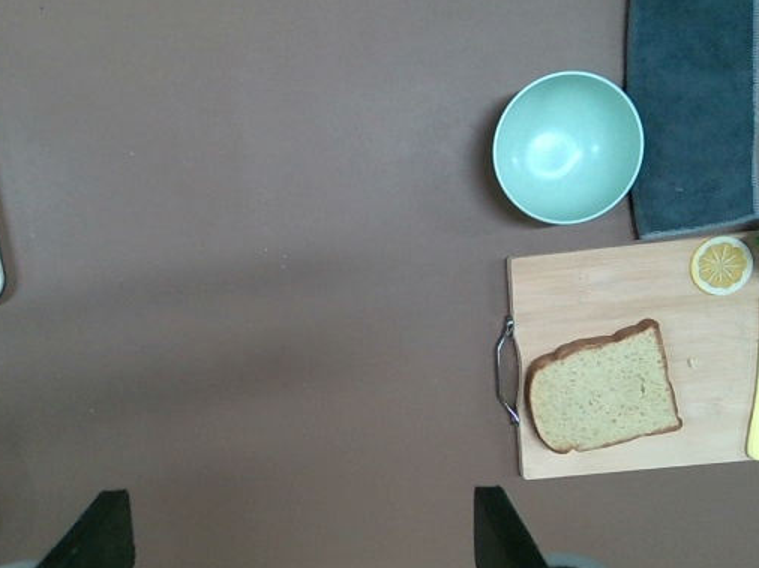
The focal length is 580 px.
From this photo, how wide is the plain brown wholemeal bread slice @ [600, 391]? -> That'd be about 14.7 centimeters.
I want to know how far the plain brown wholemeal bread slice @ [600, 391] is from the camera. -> Close to 58.9 centimeters.
